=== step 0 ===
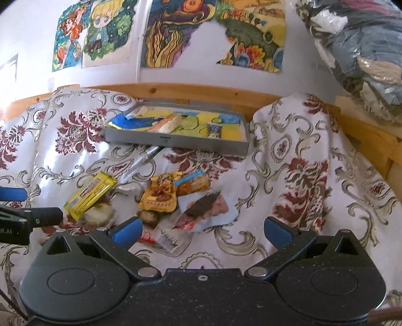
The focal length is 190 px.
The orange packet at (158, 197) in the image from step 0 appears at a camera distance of 306 mm.
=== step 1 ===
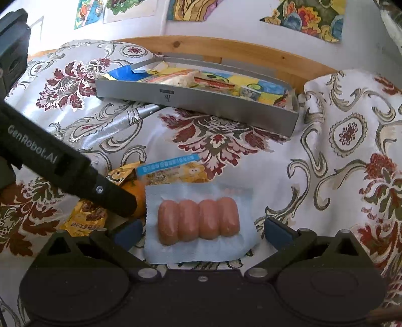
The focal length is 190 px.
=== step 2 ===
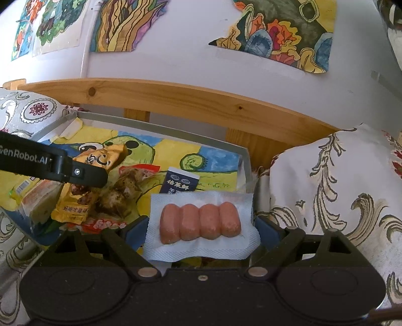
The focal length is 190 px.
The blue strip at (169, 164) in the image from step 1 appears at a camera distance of 180 mm.
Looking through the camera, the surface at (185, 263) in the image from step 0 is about 213 mm away.
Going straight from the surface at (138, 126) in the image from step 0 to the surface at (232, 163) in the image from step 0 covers 298 mm.
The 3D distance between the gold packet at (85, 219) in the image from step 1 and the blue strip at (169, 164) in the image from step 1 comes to 97 mm.
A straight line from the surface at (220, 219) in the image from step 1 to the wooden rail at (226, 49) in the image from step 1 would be 439 mm long.
